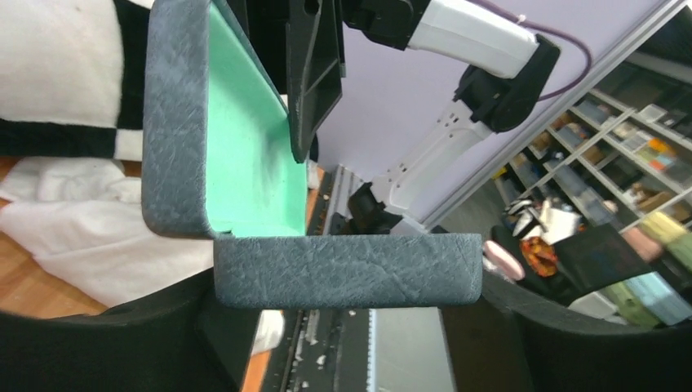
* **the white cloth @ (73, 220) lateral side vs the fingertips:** left
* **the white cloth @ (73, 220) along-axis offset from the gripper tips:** 4 inches
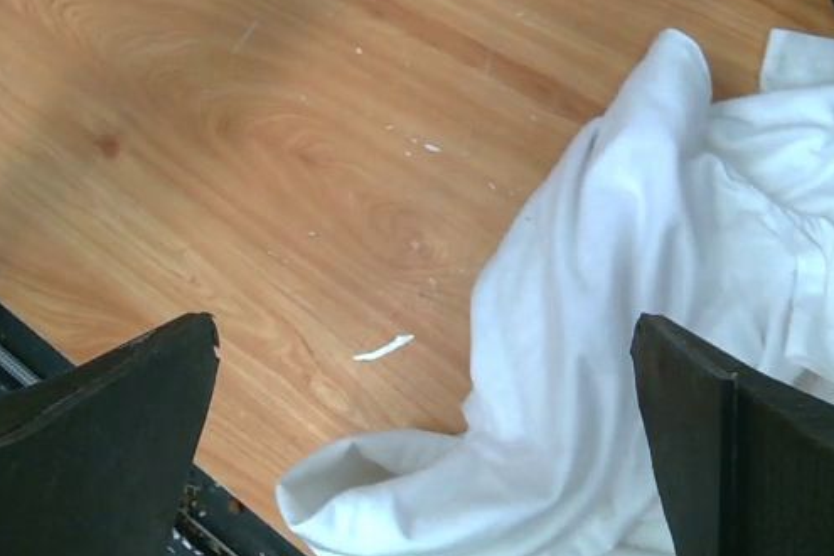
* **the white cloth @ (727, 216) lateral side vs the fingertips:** right
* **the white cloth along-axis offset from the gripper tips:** 5 inches
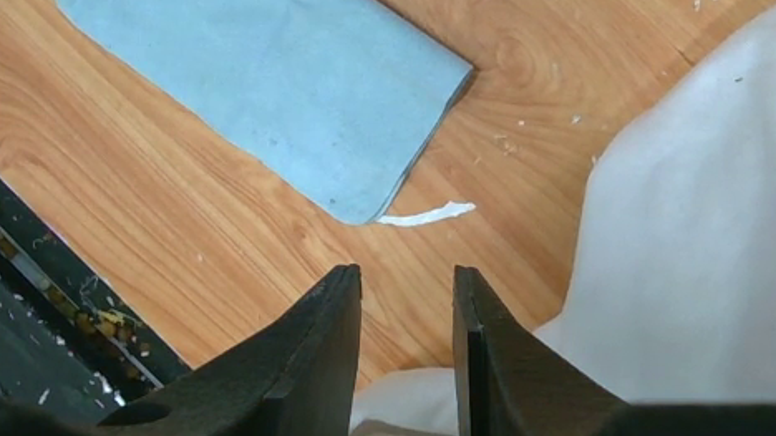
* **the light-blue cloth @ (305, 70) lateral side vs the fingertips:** left
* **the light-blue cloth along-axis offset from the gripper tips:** 4 inches
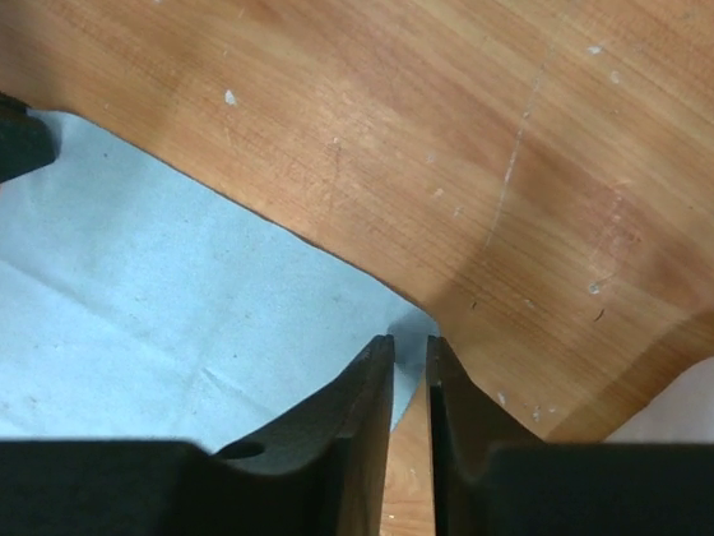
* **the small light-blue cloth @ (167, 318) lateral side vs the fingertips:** left
